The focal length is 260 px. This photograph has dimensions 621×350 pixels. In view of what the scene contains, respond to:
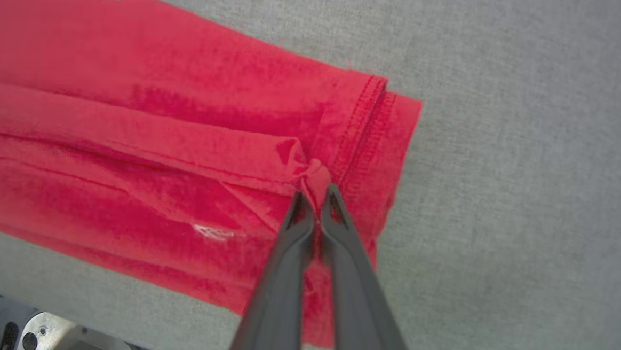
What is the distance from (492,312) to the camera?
134 mm

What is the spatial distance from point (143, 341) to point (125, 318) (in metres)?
0.016

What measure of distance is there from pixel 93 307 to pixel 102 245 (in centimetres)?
4.8

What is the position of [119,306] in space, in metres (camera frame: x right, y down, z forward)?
(-0.103, 0.071, 0.138)

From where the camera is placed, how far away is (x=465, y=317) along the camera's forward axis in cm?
13.5

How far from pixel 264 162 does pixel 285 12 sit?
7.9 cm

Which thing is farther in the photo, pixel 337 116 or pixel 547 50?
pixel 547 50

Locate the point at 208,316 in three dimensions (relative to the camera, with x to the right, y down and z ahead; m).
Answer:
(-0.054, 0.074, 0.136)

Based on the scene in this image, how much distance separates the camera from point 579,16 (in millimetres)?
138

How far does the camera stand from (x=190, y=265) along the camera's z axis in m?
0.122

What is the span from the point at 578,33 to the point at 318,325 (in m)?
0.211

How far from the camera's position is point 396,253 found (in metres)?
0.134

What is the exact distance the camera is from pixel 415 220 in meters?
0.133

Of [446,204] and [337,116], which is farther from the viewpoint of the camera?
[446,204]

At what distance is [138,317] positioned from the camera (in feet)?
0.453

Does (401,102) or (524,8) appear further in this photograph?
(524,8)

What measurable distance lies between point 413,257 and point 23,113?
0.203 meters

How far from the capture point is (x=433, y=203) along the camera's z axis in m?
0.133

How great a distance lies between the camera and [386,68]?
0.132 meters

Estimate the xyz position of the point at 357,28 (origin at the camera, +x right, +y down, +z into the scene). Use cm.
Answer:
(2.4, -7.5, 13.2)

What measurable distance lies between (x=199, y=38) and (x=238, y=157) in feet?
0.204
